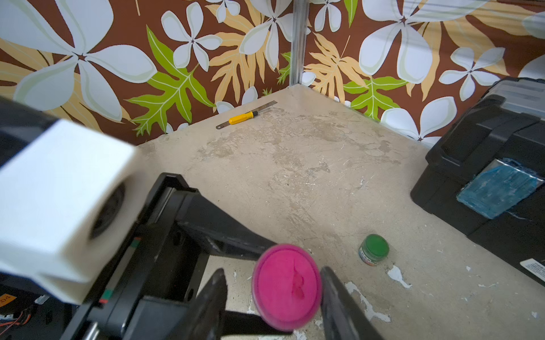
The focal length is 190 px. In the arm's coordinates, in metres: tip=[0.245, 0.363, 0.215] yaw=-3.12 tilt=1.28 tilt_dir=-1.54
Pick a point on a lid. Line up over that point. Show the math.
Lid: at (287, 286)
Where the gripper would land: (272, 278)
Gap right in the image ≈ 0.007 m
Gap up in the image ≈ -0.005 m
Image right, in the arm's axes = (cos(yaw), sin(yaw)) = (cos(-3.12), sin(-3.12)) = (-1.000, -0.022)
Image up, in the arm's axes = (-sin(yaw), cos(yaw)) = (0.022, -1.000)
Move = gap right · image right + gap up · image up = 0.007 · (-1.000, -0.022) + (-0.005) · (0.022, -1.000) = (-0.007, 0.005) m
New position = tip + move = (0.245, 0.363) + (-0.007, 0.005) = (0.238, 0.368) m
Length of the move = √((-0.007)² + 0.005²) = 0.009 m
Lined up already (within 0.02 m)? 0.009 < 0.02, so yes
